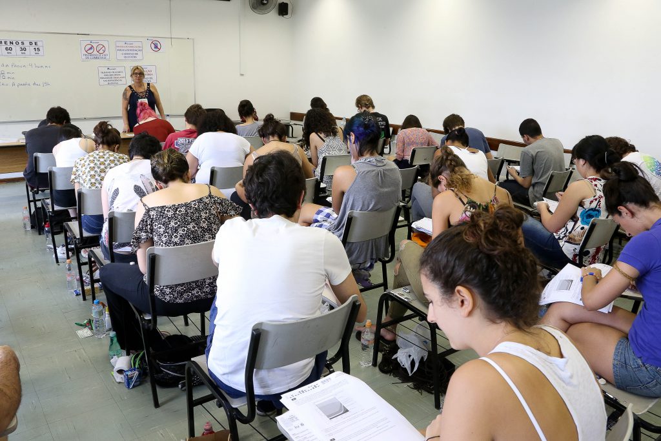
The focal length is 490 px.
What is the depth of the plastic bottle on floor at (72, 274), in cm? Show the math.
Edge pixels: (69, 259), (73, 294)
True span: about 26.5 cm
Span in the image = sqrt((73 - 69)^2 + (294 - 259)^2) = 35 px
Distance from the camera = focal length * true span / span in the image = 490 * 26.5 / 35 = 371.0 cm
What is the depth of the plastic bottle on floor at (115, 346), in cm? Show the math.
Edge pixels: (112, 331), (112, 358)
True span: about 15.4 cm
Span in the image = 358 - 331 = 27 px
Distance from the camera = focal length * true span / span in the image = 490 * 15.4 / 27 = 279.5 cm
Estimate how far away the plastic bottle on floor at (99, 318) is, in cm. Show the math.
Edge pixels: (96, 299), (100, 337)
True span: about 23.9 cm
Span in the image = sqrt((100 - 96)^2 + (337 - 299)^2) = 38 px
Distance from the camera = focal length * true span / span in the image = 490 * 23.9 / 38 = 308.2 cm
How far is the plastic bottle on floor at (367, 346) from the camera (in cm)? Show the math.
Edge pixels: (368, 320), (365, 367)
True span: about 28.3 cm
Span in the image = sqrt((368 - 365)^2 + (367 - 320)^2) = 47 px
Distance from the camera = focal length * true span / span in the image = 490 * 28.3 / 47 = 295.0 cm
